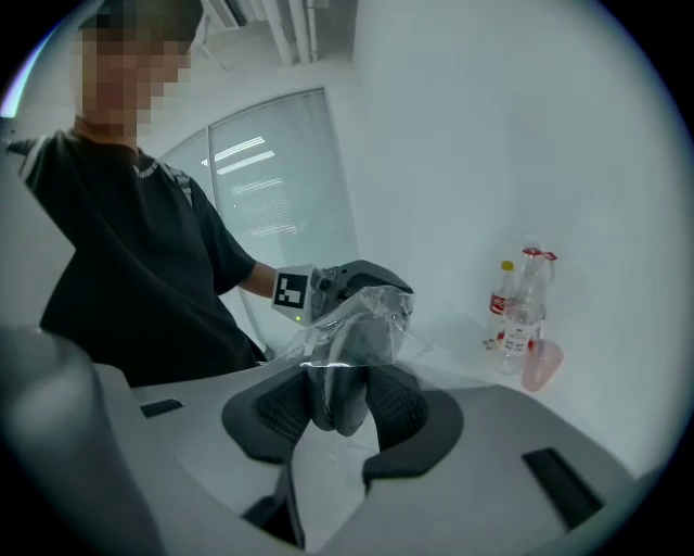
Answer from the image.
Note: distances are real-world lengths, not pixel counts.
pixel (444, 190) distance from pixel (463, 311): 43 centimetres
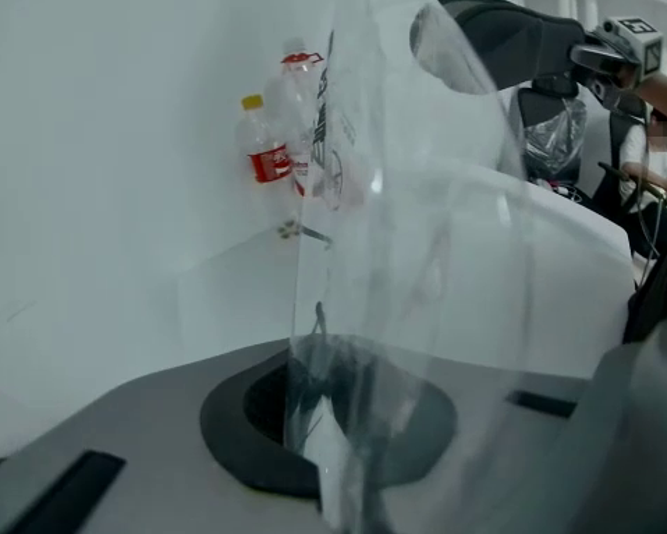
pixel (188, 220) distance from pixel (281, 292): 19 centimetres
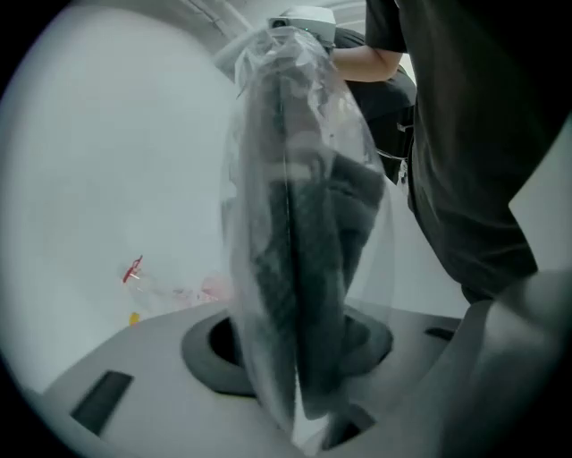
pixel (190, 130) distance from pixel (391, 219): 79 centimetres
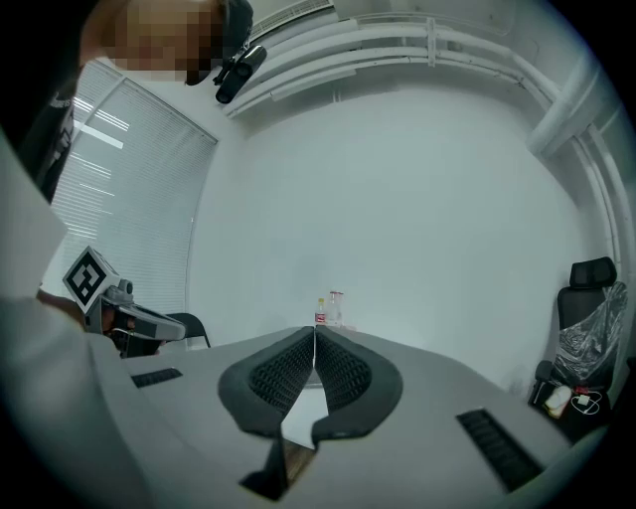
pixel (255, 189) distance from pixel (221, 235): 51 centimetres
